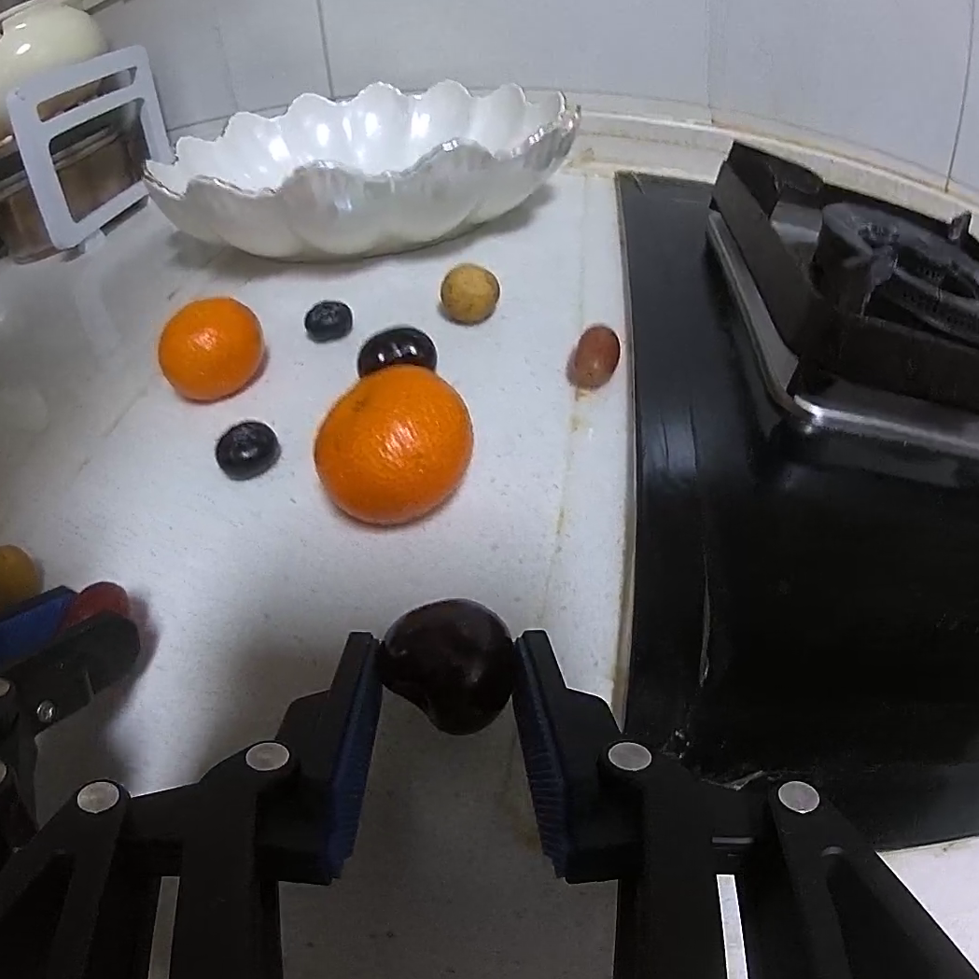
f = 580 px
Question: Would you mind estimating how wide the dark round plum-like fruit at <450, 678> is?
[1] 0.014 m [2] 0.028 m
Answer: 2

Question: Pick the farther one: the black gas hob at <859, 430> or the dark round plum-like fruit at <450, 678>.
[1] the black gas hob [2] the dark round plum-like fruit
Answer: 1

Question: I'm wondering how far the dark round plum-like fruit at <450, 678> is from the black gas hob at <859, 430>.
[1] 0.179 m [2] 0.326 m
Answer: 1

